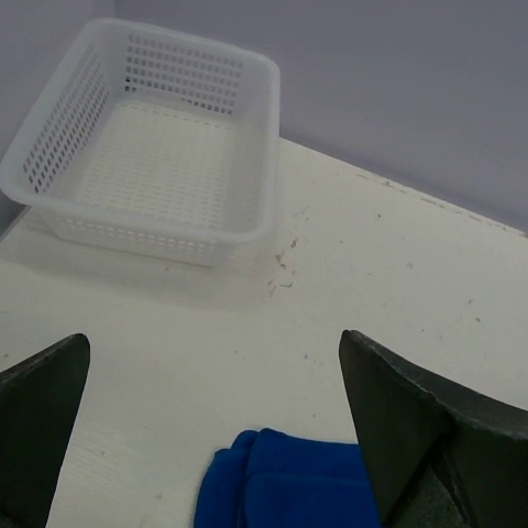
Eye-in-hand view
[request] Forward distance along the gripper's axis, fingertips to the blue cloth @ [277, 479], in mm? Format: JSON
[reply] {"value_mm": 31}
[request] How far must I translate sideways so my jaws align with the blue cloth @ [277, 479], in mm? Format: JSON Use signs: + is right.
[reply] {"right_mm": 42}
